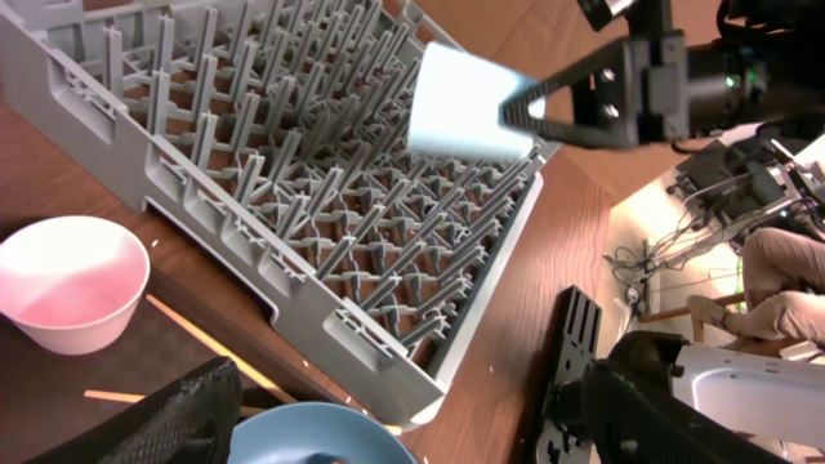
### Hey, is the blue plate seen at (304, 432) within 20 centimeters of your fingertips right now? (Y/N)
N

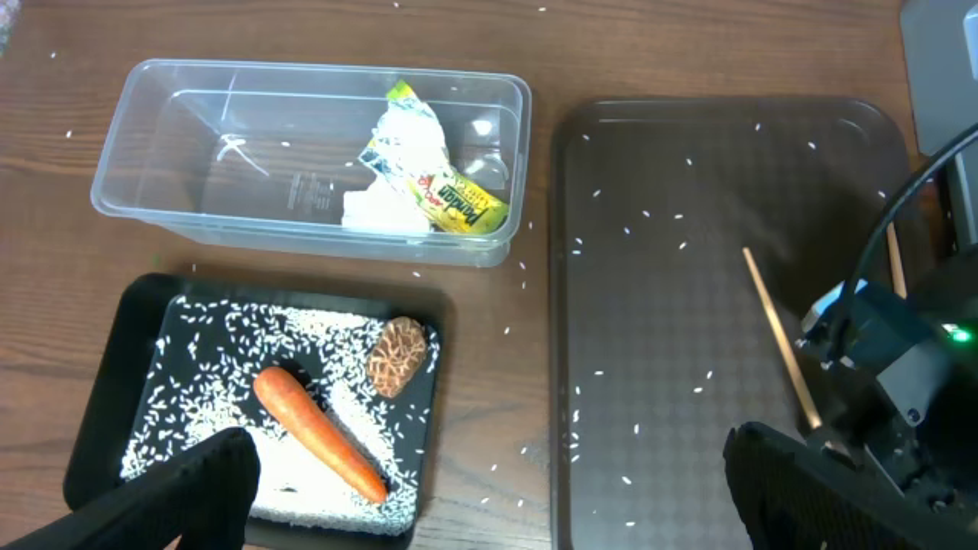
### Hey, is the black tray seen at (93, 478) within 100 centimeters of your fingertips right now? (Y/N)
Y

